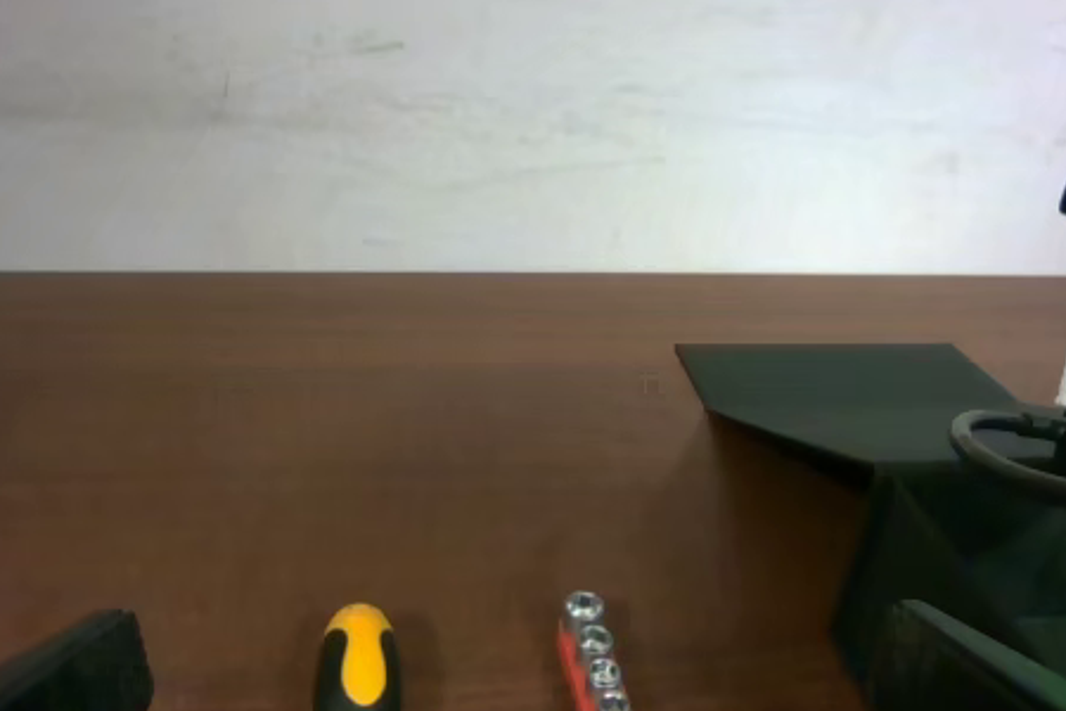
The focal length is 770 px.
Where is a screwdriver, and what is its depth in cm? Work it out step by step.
Location: (358, 688)
Edge pixels: (313, 701), (399, 701)
Apparent size = 399 - 313 = 86 px
Actual size ~ 2.8 cm
Depth = focal length * actual size / apparent size = 770 * 2.8 / 86 = 25.1 cm
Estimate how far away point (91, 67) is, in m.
0.517
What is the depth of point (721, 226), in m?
0.623
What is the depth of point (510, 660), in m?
0.299
